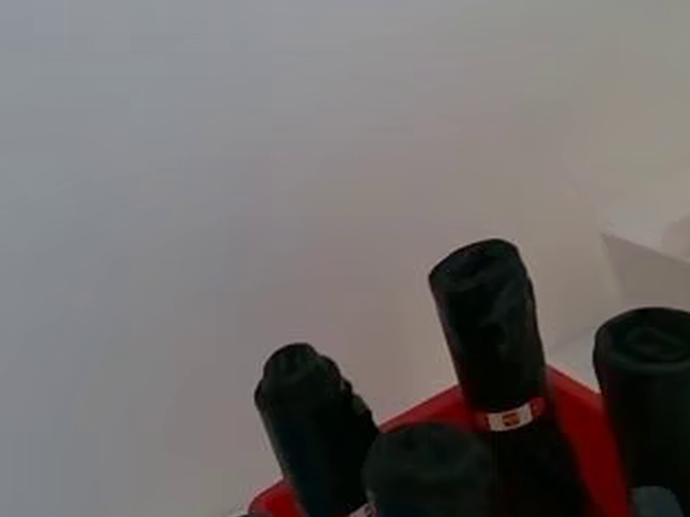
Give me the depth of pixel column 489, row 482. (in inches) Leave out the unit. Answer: 10.5
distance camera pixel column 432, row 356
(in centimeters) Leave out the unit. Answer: 58.0
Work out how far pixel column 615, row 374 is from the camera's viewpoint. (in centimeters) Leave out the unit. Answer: 29.3
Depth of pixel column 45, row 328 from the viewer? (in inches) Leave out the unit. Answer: 18.6
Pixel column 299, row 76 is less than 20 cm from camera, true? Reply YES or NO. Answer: NO
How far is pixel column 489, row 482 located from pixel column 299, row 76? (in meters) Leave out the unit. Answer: 0.291
